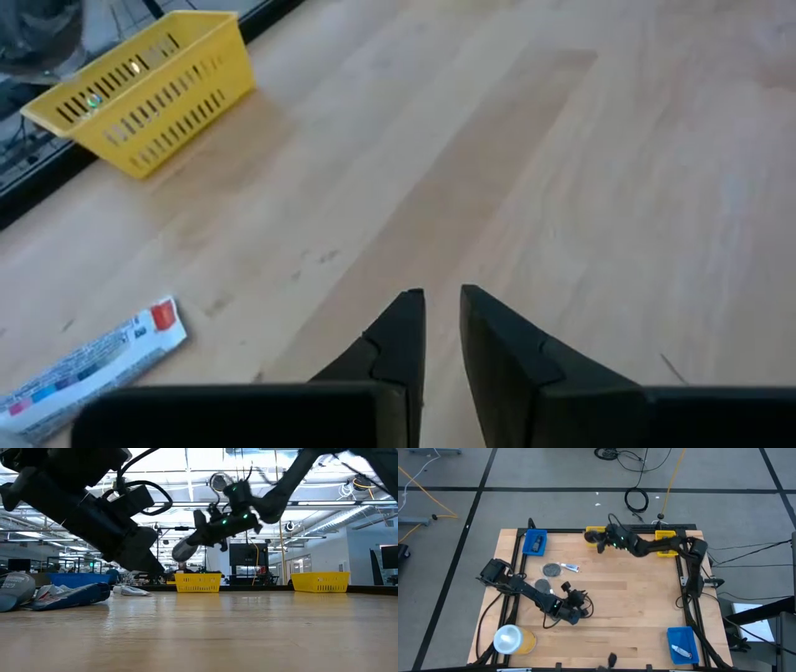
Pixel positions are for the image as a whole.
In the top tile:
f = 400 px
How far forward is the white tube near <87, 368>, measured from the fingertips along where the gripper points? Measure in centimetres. 6.1 centimetres
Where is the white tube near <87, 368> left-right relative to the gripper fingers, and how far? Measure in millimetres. left 162 millimetres
